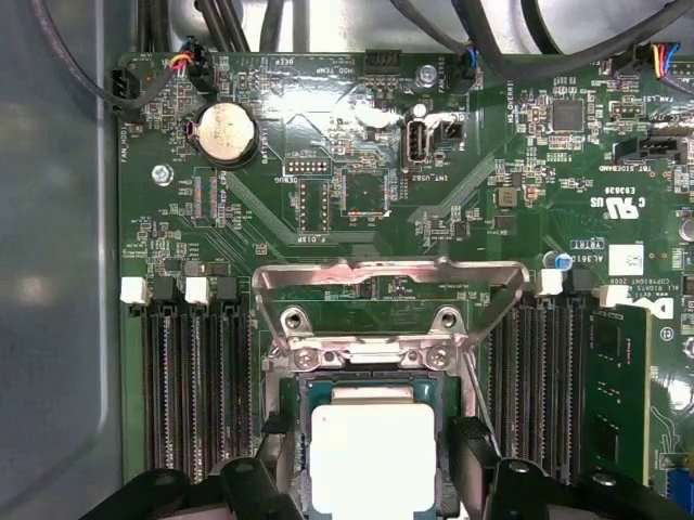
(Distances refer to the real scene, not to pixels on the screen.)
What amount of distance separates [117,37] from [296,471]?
170 mm

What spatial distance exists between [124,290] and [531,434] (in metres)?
0.151

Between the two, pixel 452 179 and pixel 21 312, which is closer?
pixel 21 312

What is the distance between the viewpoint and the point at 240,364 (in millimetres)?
154

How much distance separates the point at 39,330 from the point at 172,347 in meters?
0.043

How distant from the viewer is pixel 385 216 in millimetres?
156

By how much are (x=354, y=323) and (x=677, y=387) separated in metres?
0.124

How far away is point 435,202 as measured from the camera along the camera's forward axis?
0.156 meters

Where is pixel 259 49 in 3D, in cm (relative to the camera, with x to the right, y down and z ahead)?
(-3.4, -8.5, 16.7)

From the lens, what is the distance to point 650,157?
0.500ft

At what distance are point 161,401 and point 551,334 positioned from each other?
14.3cm

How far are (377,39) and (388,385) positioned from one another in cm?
13.2

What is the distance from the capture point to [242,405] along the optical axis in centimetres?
15.5

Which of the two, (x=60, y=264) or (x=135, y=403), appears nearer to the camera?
(x=60, y=264)

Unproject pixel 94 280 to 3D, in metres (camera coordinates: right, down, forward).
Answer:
(-0.085, 0.005, 0.144)

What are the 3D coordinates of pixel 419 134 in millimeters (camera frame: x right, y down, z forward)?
(24, -44, 143)

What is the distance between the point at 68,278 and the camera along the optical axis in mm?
130

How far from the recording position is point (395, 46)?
0.547 feet

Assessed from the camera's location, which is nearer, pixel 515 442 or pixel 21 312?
pixel 21 312

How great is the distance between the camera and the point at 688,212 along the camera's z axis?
0.158 m

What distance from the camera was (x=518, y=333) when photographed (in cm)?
15.5
